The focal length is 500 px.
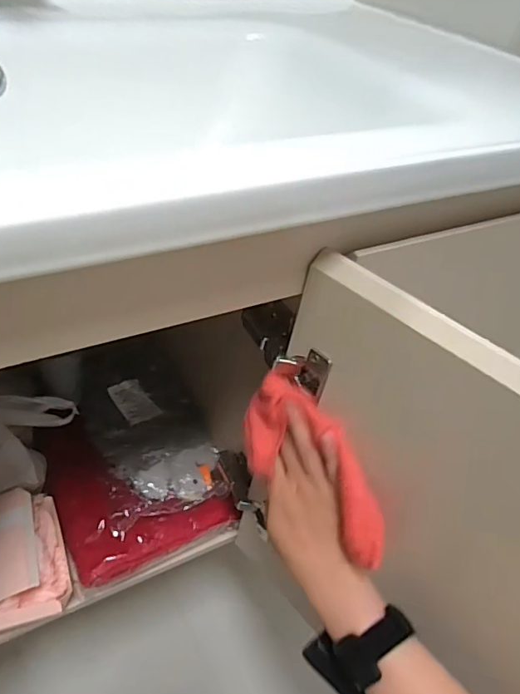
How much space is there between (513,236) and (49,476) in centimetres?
59.3

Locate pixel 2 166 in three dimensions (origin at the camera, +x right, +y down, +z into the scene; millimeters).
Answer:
(-257, -176, 490)

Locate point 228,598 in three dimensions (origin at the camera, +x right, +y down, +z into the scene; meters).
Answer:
(-0.057, 0.452, 0.843)

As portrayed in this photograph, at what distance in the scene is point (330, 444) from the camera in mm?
382

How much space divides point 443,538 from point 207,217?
437 mm

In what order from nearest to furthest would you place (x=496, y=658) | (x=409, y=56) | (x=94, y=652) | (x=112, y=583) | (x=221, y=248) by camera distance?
(x=221, y=248) < (x=496, y=658) < (x=112, y=583) < (x=409, y=56) < (x=94, y=652)

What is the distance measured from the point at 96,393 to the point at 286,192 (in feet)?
1.38

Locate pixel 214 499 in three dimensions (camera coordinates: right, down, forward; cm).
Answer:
(-5.6, 18.5, 57.9)

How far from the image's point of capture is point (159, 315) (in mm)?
330

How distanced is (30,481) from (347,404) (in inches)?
15.44

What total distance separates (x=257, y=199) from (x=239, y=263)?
6.5cm

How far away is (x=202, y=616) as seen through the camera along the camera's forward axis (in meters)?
0.82

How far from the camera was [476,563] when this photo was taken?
1.651 feet

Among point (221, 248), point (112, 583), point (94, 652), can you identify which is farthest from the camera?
point (94, 652)

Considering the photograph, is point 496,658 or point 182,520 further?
point 182,520

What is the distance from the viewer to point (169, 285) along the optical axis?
329 millimetres

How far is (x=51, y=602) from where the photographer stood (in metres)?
0.47

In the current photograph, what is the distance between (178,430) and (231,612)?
431mm

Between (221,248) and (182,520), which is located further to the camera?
(182,520)

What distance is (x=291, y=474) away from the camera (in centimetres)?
41.9

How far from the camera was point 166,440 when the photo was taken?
591mm

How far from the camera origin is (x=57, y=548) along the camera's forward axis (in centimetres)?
51.7
